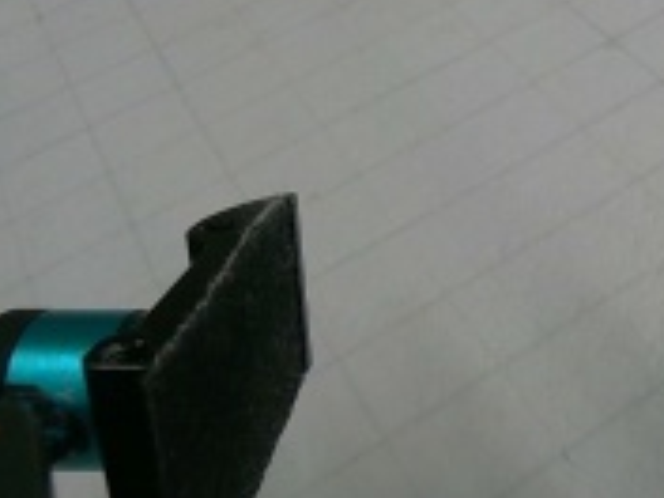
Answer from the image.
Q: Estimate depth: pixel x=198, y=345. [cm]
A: approximately 8.0 cm
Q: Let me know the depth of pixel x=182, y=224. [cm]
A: approximately 19.0 cm
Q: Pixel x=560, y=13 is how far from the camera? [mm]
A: approximately 200 mm
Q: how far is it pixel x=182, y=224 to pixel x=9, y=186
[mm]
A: approximately 50 mm
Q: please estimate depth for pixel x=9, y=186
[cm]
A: approximately 21.2 cm
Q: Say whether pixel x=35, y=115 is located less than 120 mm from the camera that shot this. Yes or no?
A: no
